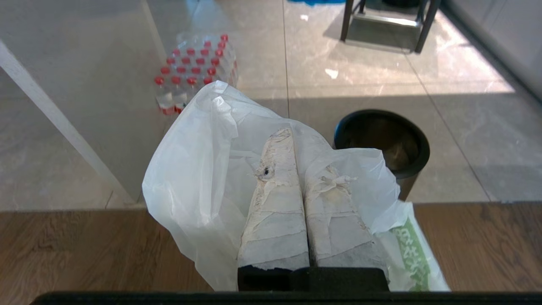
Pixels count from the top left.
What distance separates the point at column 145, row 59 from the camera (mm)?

About 989 mm from the camera.

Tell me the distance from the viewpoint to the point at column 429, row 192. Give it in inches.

It's 35.2 in away.

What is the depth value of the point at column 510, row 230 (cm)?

It's 81.0 cm away.

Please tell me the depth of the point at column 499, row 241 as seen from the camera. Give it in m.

The camera is 0.790 m from the point at column 499, row 241.

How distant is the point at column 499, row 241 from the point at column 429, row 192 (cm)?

Roughly 22.3 cm in a straight line.

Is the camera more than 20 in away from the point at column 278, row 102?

yes

